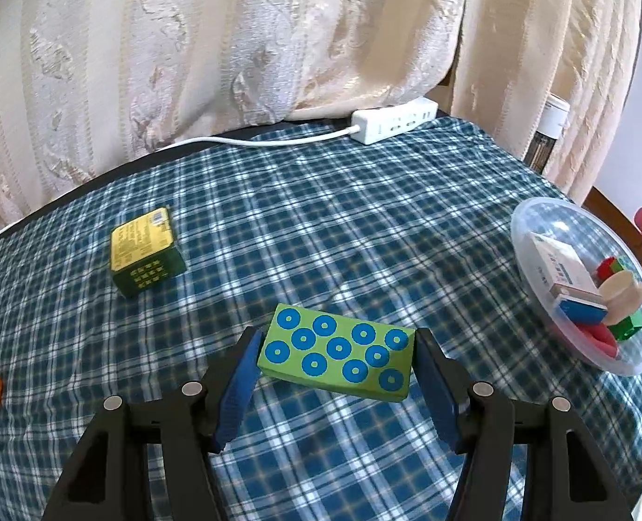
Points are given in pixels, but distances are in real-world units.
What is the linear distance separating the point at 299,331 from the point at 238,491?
4.41 inches

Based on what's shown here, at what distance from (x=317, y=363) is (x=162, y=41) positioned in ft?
1.346

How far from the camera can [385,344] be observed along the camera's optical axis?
0.109m

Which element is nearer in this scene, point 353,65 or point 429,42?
point 429,42

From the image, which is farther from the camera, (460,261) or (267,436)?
(460,261)

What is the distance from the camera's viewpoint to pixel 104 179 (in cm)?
33.9

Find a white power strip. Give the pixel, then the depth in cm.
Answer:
(393, 126), 39.1 cm

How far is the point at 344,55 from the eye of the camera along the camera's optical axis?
37.4 centimetres

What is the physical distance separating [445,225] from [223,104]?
13.06 inches

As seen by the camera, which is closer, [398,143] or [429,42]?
[429,42]

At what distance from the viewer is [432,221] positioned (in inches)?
10.66

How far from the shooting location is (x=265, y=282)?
222 millimetres

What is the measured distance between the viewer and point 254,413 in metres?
0.154

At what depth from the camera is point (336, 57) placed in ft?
1.231

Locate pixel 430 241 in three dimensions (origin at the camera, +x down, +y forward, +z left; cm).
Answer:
(-1.7, 25.1, -10.0)

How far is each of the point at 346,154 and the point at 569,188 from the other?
1.331 meters

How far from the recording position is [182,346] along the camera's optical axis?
0.183 meters

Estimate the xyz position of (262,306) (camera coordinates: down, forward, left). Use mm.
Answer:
(34, 207, 43)

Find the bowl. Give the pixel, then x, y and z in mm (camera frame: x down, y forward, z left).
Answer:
(521, 239), at (-18, 209, -177)
